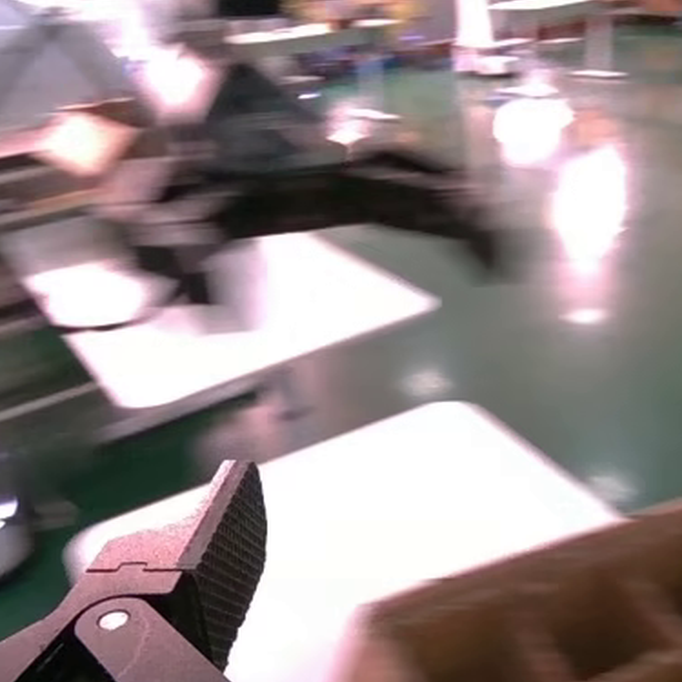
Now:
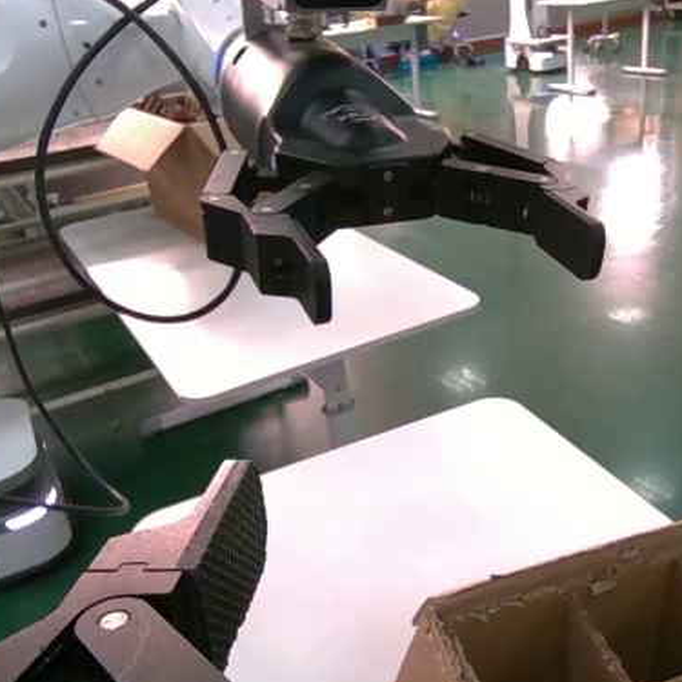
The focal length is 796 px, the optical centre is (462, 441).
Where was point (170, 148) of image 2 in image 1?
[120, 153]
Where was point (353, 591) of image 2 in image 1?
[306, 599]
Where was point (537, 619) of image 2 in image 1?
[481, 621]
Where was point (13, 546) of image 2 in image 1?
out of view
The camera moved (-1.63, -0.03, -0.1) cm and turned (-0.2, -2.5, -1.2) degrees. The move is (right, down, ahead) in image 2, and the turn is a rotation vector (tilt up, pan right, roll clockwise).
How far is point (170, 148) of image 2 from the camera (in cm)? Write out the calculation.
Same point in image 1: (120, 153)
Lens distortion: small
With the camera's turn undone = (120, 153) rotated by (0.2, 2.5, 1.2) degrees = (166, 148)
Shift in x = 166 - 170 = -4 px, too small to triangulate
Estimated depth ~ 224.2 cm
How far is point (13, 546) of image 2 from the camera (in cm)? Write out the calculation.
Same point in image 1: out of view, so can't triangulate
Estimated depth ~ 179.1 cm
